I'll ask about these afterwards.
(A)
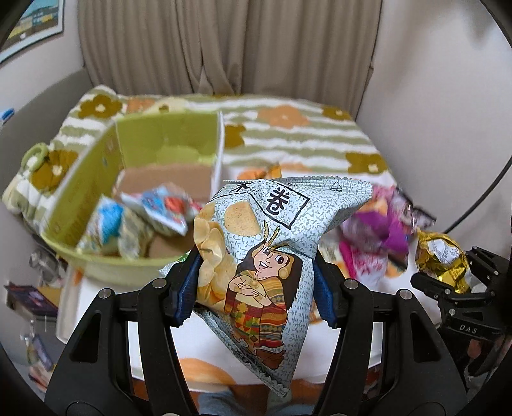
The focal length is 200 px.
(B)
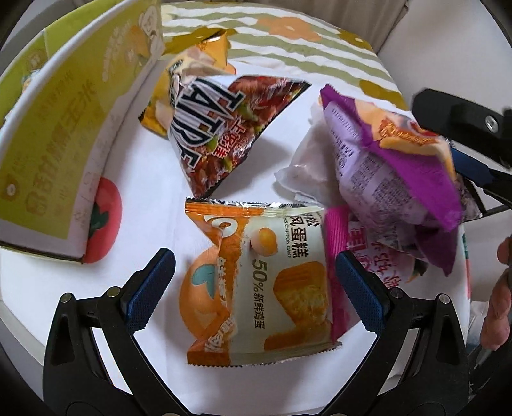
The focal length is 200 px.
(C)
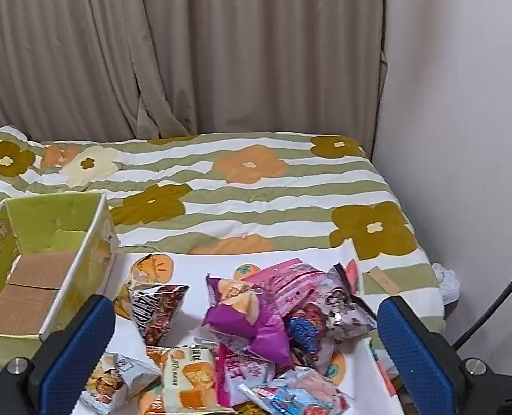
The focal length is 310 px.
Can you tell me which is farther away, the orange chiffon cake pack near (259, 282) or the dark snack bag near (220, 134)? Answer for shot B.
The dark snack bag
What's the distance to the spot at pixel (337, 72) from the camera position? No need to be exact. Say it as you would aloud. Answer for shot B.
Fifty-five centimetres
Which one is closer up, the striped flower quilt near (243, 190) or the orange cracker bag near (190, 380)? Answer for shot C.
The orange cracker bag
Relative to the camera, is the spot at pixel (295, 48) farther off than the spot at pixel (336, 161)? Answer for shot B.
Yes
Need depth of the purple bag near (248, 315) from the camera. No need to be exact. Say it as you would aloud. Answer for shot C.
Thirty-two centimetres
